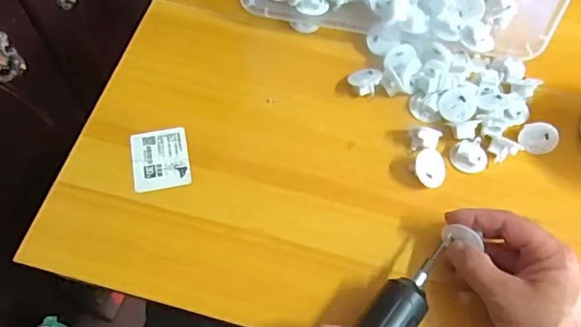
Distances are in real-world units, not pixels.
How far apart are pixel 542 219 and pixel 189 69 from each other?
1.170 feet

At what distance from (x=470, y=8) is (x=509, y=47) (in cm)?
5.5

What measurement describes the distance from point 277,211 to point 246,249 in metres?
0.04

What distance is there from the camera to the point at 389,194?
455 millimetres

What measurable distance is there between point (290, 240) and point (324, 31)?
8.74 inches

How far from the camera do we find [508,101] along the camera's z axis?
1.592ft

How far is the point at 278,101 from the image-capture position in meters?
0.49

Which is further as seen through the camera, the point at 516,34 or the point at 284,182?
the point at 516,34

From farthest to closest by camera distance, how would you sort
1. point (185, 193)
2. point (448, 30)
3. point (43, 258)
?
point (448, 30)
point (185, 193)
point (43, 258)

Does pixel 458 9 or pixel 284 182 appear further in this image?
pixel 458 9

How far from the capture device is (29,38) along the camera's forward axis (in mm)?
498

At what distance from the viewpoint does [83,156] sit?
0.45m

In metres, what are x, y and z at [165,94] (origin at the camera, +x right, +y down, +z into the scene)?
(-0.118, -0.065, 0.484)

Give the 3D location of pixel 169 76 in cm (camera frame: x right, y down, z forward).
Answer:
(-11.7, -8.4, 49.3)

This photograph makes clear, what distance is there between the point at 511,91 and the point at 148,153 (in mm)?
349

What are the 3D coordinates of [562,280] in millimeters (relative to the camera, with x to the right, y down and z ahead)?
(187, 80, 350)

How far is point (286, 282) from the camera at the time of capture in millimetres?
417

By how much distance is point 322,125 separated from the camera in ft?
1.58

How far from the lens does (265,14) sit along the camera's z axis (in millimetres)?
507

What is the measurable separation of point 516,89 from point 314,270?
0.26m

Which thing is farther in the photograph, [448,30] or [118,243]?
[448,30]

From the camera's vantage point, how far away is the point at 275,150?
47.0 cm

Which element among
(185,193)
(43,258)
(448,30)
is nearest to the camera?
(43,258)
